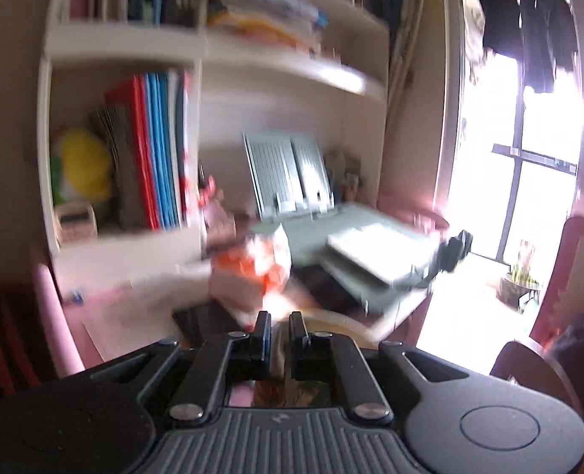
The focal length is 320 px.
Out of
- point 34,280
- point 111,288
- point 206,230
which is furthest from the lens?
point 206,230

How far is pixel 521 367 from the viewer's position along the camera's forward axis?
0.390m

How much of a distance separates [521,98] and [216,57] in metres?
2.609

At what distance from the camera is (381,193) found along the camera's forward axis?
1.237 metres

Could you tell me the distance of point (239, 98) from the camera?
837 mm

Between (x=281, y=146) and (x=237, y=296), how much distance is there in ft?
1.777

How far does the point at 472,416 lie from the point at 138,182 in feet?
1.860

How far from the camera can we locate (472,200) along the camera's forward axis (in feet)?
8.110

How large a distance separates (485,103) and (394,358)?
8.226ft

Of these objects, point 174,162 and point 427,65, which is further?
point 427,65

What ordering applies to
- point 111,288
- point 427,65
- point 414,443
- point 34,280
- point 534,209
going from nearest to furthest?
point 414,443 < point 34,280 < point 111,288 < point 427,65 < point 534,209

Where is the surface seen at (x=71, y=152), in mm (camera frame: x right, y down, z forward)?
(-389, -154, 449)

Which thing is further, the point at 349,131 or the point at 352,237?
the point at 349,131

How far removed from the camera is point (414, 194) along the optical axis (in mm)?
1187

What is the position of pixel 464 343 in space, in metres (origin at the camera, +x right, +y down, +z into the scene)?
(1.095, 0.662, 1.714)

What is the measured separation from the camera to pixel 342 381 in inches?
2.76

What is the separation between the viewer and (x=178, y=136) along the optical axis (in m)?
0.528

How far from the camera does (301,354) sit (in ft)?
0.313

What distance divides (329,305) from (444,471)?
46.3cm

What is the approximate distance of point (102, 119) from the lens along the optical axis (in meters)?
0.466

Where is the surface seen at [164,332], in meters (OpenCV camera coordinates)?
(-0.169, 0.127, 0.385)

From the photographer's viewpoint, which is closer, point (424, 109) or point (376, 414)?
point (376, 414)

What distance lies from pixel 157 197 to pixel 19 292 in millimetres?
389
